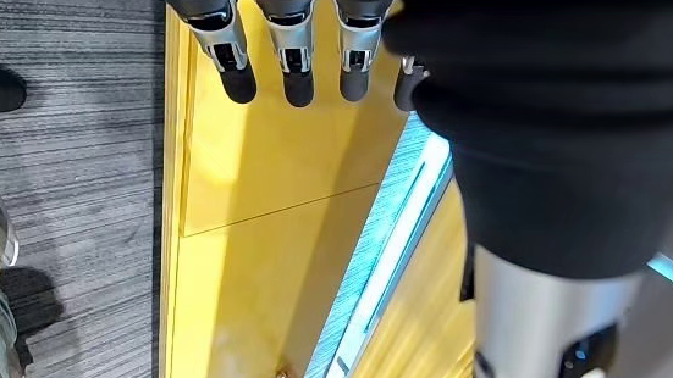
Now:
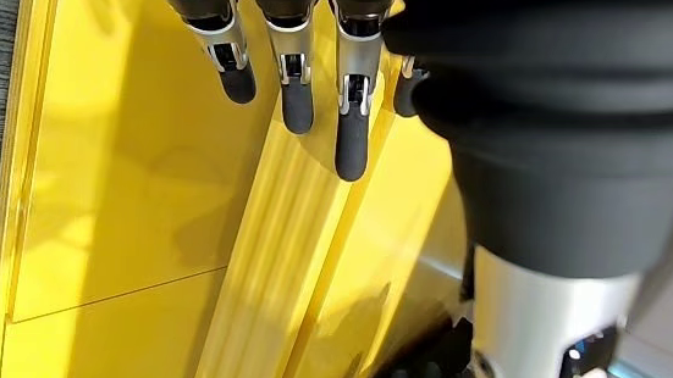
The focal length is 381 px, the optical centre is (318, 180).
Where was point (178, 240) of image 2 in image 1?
[303, 171]
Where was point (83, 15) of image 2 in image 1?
out of view
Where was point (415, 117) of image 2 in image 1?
hidden
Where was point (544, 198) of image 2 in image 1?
on the gripper
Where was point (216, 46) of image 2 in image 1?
on the gripper
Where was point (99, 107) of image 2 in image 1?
hidden
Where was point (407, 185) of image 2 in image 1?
hidden
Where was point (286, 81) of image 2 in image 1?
on the gripper
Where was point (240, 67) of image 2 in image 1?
on the gripper
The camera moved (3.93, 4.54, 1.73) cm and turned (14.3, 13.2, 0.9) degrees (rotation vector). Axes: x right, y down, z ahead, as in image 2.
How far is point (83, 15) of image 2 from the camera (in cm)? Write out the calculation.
Match in image 1: out of view, so can't triangulate
Depth ≈ 34.8 cm
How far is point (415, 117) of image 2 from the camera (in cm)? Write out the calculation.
Match in image 1: hidden, so can't triangulate
Depth ≈ 16.5 cm
